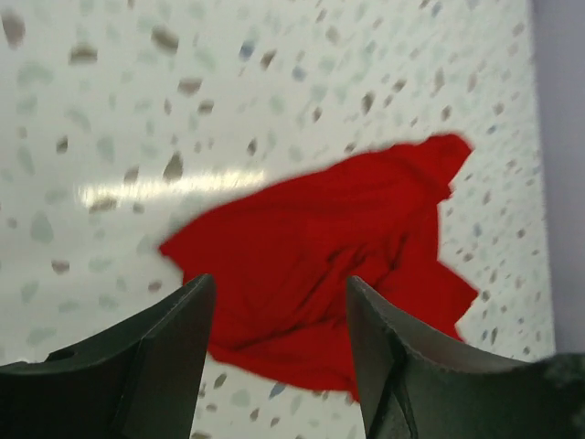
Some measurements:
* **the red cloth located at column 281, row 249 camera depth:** 13 inches.
